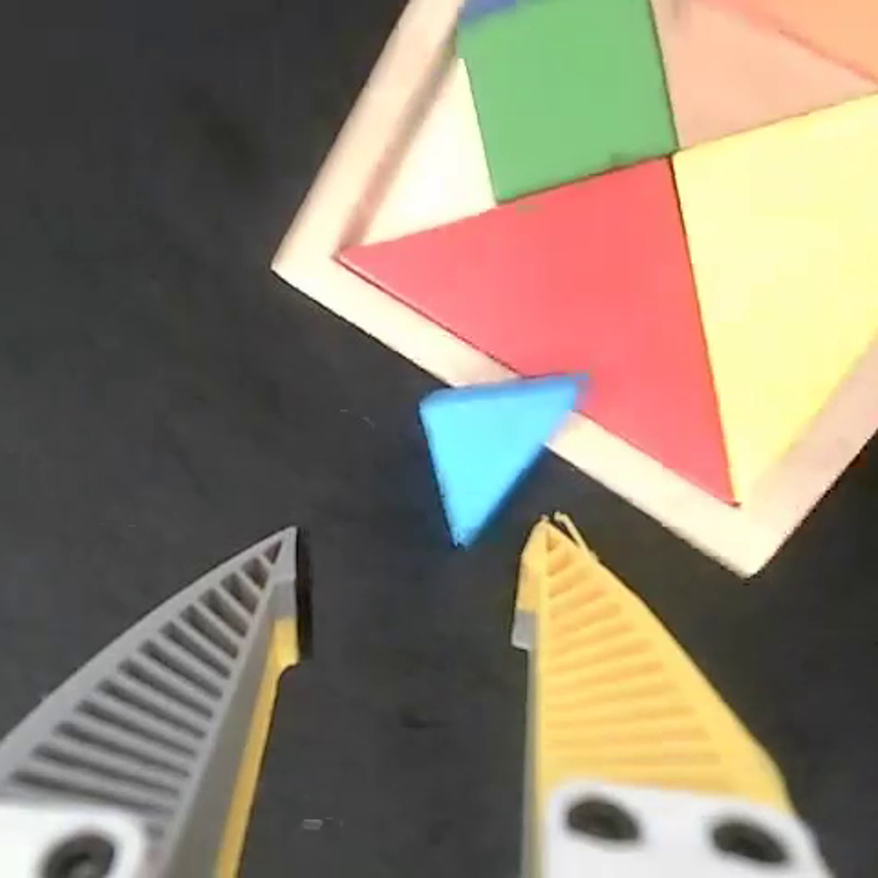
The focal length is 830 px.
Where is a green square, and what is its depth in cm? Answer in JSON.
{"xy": [566, 74], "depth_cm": 16.2}
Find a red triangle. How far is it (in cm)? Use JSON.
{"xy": [566, 278], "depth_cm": 16.9}
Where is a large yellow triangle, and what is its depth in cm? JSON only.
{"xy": [818, 214], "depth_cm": 15.5}
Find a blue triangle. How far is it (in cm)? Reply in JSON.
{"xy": [489, 430], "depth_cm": 16.2}
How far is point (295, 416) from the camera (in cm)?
19.5
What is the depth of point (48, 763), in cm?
8.2
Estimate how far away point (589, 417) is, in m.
0.17
